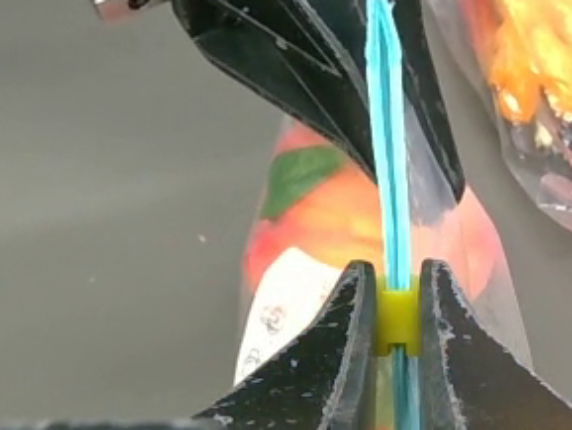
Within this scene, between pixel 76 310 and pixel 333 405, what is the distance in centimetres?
29.0

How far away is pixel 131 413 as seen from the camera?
0.333 metres

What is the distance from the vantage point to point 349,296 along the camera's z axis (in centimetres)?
12.3

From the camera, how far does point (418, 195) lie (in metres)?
0.171

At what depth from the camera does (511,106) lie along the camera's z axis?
1.302 feet

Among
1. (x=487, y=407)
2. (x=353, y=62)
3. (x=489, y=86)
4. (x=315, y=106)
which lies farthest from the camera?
(x=489, y=86)

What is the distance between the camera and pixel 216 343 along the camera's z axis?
0.352 metres

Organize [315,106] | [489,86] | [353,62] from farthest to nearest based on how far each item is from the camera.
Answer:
[489,86]
[315,106]
[353,62]

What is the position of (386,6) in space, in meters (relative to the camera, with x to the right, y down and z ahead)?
(0.021, -0.043, 0.157)

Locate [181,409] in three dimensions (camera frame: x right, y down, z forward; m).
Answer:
(-0.042, 0.079, 0.335)

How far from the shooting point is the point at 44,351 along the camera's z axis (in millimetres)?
346

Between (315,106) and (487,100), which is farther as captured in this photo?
(487,100)

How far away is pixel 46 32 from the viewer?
449mm

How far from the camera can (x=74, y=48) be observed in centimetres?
44.4

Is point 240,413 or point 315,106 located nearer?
point 240,413

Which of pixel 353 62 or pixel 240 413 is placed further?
pixel 353 62

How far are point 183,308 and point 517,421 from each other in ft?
0.961

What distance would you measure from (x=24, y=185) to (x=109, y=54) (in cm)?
9.4

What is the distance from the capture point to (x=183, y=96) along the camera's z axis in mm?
431

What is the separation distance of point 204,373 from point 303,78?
0.622 feet

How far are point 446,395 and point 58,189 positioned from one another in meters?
0.332

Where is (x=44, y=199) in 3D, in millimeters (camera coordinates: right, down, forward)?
(-111, -8, 388)

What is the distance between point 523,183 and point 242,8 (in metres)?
0.249
